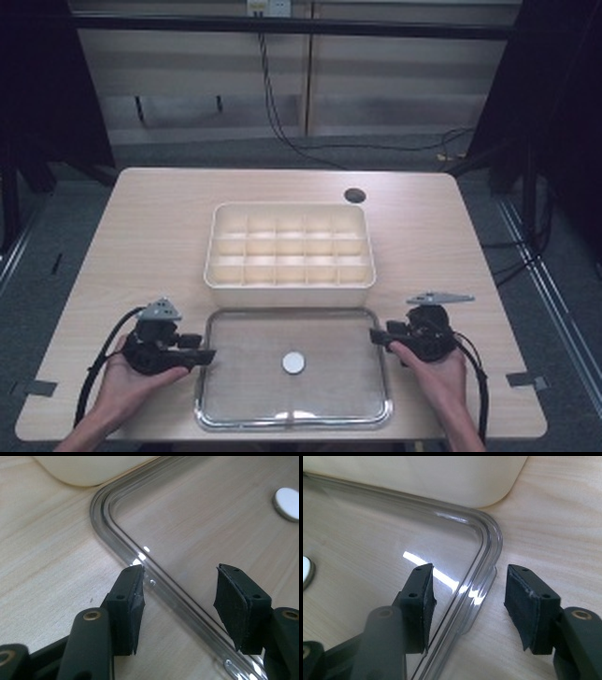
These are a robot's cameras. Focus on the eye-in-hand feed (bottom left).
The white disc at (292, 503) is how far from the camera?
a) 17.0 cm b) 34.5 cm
a)
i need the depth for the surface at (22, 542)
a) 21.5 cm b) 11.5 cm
b)
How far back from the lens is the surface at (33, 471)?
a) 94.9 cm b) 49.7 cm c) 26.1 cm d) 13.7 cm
d)
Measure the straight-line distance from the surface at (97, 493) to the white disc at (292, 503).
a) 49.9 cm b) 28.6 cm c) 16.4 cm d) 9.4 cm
c)
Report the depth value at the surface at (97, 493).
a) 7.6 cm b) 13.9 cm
b)
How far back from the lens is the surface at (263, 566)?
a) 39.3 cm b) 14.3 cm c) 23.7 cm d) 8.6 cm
b)
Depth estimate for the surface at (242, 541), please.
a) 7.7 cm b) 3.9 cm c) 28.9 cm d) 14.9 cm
d)
